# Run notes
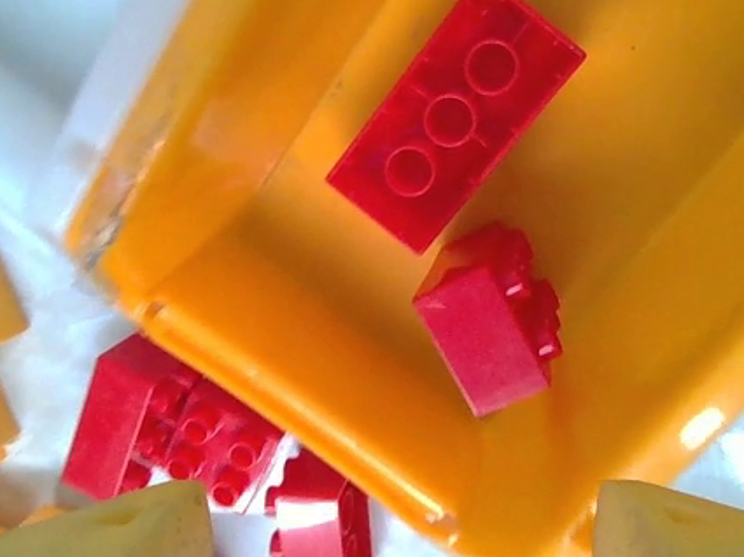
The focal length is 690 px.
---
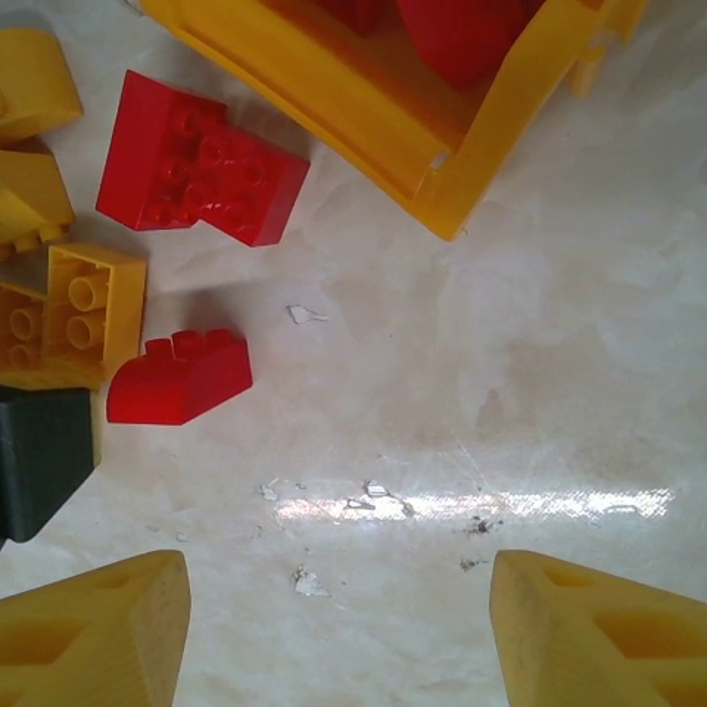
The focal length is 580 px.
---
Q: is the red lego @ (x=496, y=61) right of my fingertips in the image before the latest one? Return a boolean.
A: True
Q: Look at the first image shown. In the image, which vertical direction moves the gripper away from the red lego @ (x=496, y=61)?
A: Down
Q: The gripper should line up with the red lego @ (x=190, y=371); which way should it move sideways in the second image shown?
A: Left
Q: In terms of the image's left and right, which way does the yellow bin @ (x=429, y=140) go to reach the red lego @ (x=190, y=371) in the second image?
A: Left
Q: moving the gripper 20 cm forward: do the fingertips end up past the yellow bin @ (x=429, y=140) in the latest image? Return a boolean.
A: True
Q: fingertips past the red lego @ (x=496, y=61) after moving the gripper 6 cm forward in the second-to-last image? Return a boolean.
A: False
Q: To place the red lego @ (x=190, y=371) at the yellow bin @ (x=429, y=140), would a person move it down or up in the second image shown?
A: Up
